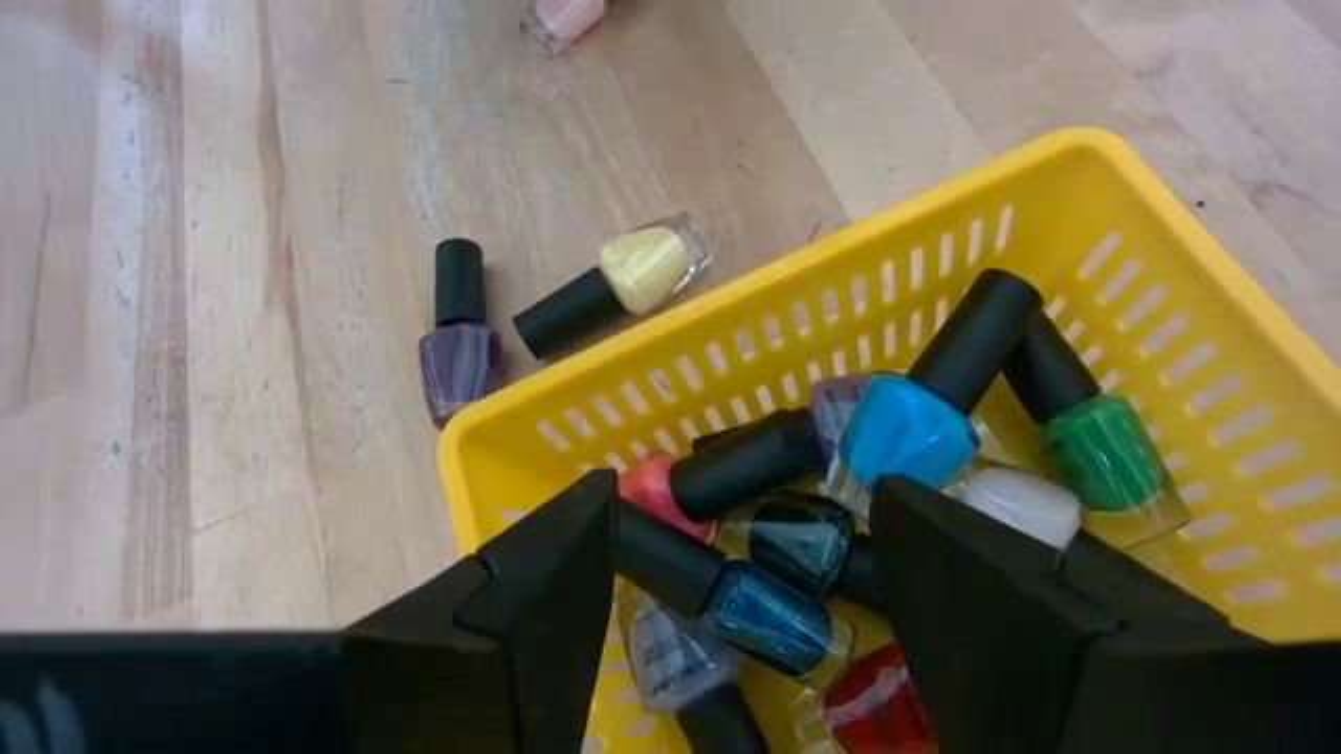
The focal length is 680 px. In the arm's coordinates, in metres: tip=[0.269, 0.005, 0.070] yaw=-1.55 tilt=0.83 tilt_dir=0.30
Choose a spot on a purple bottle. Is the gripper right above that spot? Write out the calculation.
Purple bottle: at (455, 357)
Spot straight below the gripper: (777, 542)
Gap right in the picture ≈ -0.094 m
Gap up in the picture ≈ 0.061 m
Picture right, in the arm's axes = (cos(yaw), sin(yaw)) = (cos(-1.55), sin(-1.55)) = (0.021, -1.000)
Picture up, in the arm's axes = (-sin(yaw), cos(yaw)) = (1.000, 0.021)
Move = gap right · picture right + gap up · picture up = -0.094 · (0.021, -1.000) + 0.061 · (1.000, 0.021) = (0.059, 0.095) m
New position = tip + move = (0.269, 0.005) + (0.059, 0.095) = (0.328, 0.100) m
Distance to move = √(0.059² + 0.095²) = 0.112 m
Lined up (within 0.02 m)? 0.112 ≥ 0.02, so no
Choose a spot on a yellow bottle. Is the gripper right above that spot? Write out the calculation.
Yellow bottle: at (646, 264)
Spot straight below the gripper: (777, 542)
Gap right in the picture ≈ -0.035 m
Gap up in the picture ≈ 0.085 m
Picture right, in the arm's axes = (cos(yaw), sin(yaw)) = (cos(-1.55), sin(-1.55)) = (0.021, -1.000)
Picture up, in the arm's axes = (-sin(yaw), cos(yaw)) = (1.000, 0.021)
Move = gap right · picture right + gap up · picture up = -0.035 · (0.021, -1.000) + 0.085 · (1.000, 0.021) = (0.084, 0.037) m
New position = tip + move = (0.269, 0.005) + (0.084, 0.037) = (0.353, 0.042) m
Distance to move = √(0.084² + 0.037²) = 0.092 m
Lined up (within 0.02 m)? 0.092 ≥ 0.02, so no
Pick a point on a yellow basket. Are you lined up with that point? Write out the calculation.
Yellow basket: at (1090, 200)
Spot straight below the gripper: (777, 542)
Gap right in the picture ≈ 0.071 m
Gap up in the picture ≈ 0.064 m
Picture right, in the arm's axes = (cos(yaw), sin(yaw)) = (cos(-1.55), sin(-1.55)) = (0.021, -1.000)
Picture up, in the arm's axes = (-sin(yaw), cos(yaw)) = (1.000, 0.021)
Move = gap right · picture right + gap up · picture up = 0.071 · (0.021, -1.000) + 0.064 · (1.000, 0.021) = (0.065, -0.070) m
New position = tip + move = (0.269, 0.005) + (0.065, -0.070) = (0.334, -0.065) m
Distance to move = √(0.065² + (-0.070)²) = 0.096 m
Lined up (within 0.02 m)? 0.096 ≥ 0.02, so no
